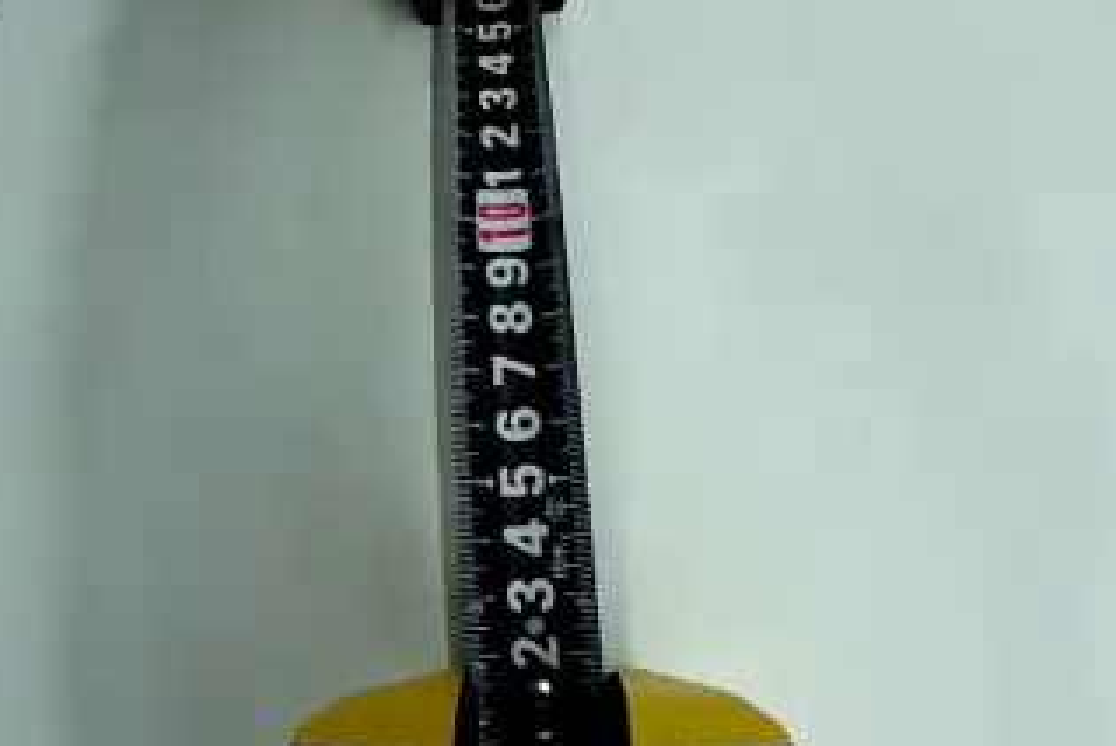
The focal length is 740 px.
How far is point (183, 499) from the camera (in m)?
0.138
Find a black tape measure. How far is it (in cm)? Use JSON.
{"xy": [530, 639], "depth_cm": 11.6}
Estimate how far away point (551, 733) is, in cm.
11.0
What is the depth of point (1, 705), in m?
0.122
